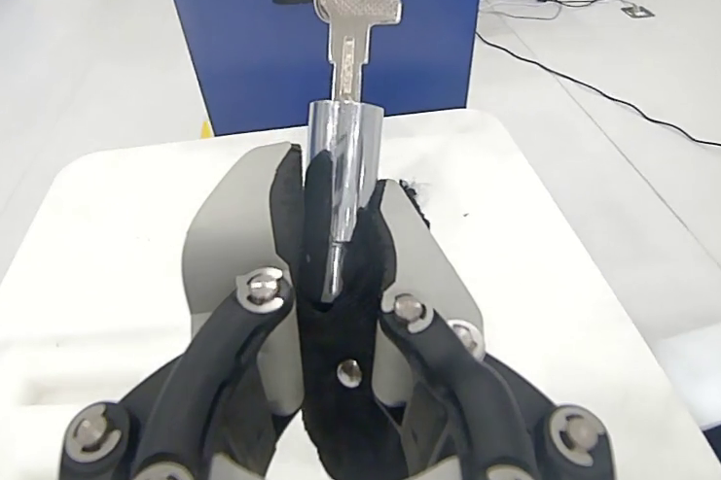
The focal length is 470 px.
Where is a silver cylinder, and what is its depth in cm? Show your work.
Pixel: (340, 128)
Edges: (329, 301), (347, 101)
Size in pixels = sqrt((347 - 329)**2 + (301 - 101)**2) = 201 px
Actual size ~ 4.9 cm
Distance = focal length * actual size / size in pixels = 470 * 4.9 / 201 = 11.5 cm
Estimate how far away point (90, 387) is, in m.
0.36
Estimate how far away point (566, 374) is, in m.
0.37
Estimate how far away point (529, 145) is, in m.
1.56
